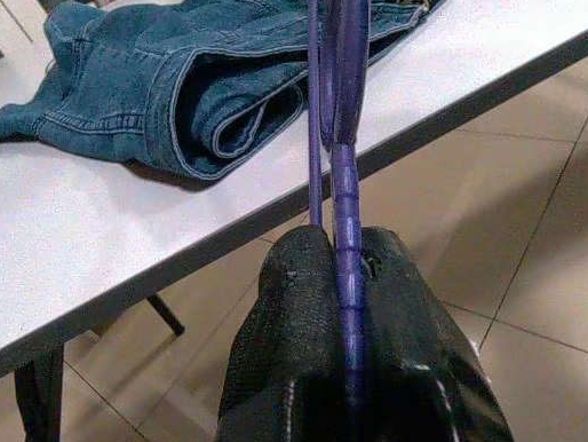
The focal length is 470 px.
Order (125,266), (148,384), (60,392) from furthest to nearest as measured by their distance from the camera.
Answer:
(148,384) → (60,392) → (125,266)

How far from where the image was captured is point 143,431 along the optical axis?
101.3cm

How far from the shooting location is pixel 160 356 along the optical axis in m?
1.148

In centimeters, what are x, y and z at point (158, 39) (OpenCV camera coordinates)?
(-10.0, -13.3, 33.6)

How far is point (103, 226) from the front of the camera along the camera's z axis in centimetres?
26.5

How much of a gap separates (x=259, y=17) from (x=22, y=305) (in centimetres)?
25.8

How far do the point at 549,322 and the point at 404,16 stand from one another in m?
0.774

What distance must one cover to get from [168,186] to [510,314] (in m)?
0.833

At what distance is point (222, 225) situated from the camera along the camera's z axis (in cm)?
23.1

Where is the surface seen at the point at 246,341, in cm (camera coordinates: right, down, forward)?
(-0.7, 1.7, 6.6)

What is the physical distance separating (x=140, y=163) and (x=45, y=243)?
2.96 inches

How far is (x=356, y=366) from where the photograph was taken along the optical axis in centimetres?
6.5

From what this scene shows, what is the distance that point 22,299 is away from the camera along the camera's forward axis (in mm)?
245

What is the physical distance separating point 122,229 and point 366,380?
22.0 cm

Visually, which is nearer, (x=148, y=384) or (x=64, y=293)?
(x=64, y=293)

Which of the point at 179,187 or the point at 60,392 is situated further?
the point at 60,392

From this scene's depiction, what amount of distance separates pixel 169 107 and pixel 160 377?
3.276ft

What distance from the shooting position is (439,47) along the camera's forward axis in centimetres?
27.5

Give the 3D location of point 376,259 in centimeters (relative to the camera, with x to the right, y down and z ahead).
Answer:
(1.4, 0.6, 7.8)

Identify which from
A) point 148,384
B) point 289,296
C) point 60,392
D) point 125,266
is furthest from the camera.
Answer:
point 148,384

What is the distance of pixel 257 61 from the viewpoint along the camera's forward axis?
0.268 m

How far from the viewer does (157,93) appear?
252mm

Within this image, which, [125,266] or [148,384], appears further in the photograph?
[148,384]
